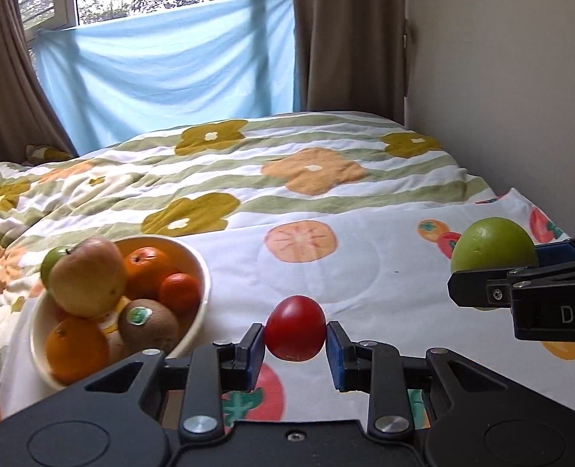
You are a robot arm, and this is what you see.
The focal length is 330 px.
Prompt: closer to camera: the bowl @ (197,304) or the red tomato @ (295,328)?
Response: red tomato

Prompt: Depth of the point at (26,350) from the viewer in m? Leave out the unit.
Response: 0.245

Prompt: Estimate how far from the lens the point at (109,39) is. I need it in m. Leave out the unit.
Response: 1.164

Prompt: How far back from the lens is the point at (316,335) in m? Leave out the unit.
Response: 0.142

Prompt: From the viewpoint of this shot, is the point at (524,74) under 0.53 metres away?
Response: no

Prompt: What's the camera's distance to the point at (377,21) in m? Leave out the unit.
Response: 1.210

